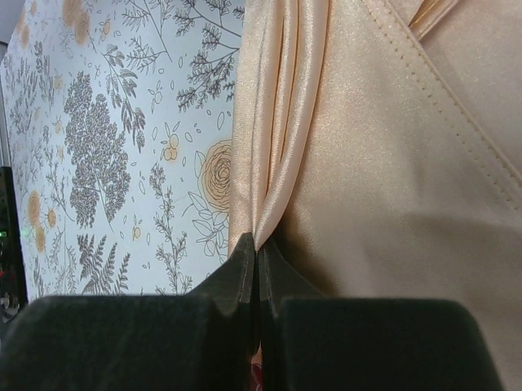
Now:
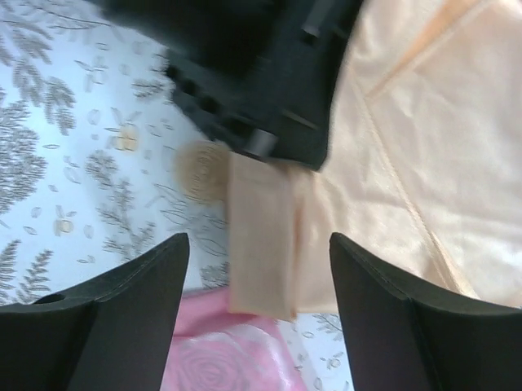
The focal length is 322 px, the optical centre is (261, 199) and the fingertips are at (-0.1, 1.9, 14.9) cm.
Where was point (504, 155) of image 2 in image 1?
out of view
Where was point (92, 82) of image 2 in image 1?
[154, 104]
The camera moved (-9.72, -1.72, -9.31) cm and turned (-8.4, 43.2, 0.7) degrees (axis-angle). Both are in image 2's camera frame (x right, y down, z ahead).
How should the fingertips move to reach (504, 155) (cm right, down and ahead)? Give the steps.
In image 1: out of view, so can't triangulate
Depth ≈ 22.2 cm
Right of the camera ≈ 17.0 cm
Down from the camera ≈ -3.0 cm
From the fingertips = (right, down, depth) - fingertips = (17.0, -3.0, 22.2) - (-0.1, 1.9, 14.9) = (17.1, -4.9, 7.3) cm
Is that point where the fingertips would close? no
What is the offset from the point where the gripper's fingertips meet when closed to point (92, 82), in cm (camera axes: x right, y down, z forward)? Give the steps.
In image 1: (154, 104)
Lens distortion: small
With the camera's turn undone = (154, 104) rotated by (8.4, -43.2, -0.7) degrees = (-389, -85)
Parallax in x = -389 - 92 = -481 px
Pixels from centre = -389 - 261 = -650 px
Depth = (focal length * move right - pixels from centre * move ahead) / parallax = (322 * (-9.72) - (-650) * (-9.31)) / (-481) = (-3129.84 - 6051.5) / (-481) = -9181.34 / (-481) = 19.1 cm
Right of the camera ≈ -10.2 cm
Down from the camera ≈ -7.0 cm
From the fingertips = (right, down, depth) - fingertips = (-10.2, -7.0, 19.1) - (-0.1, 1.9, 14.9) = (-10.1, -8.9, 4.2) cm
Is that point where the fingertips would close? no
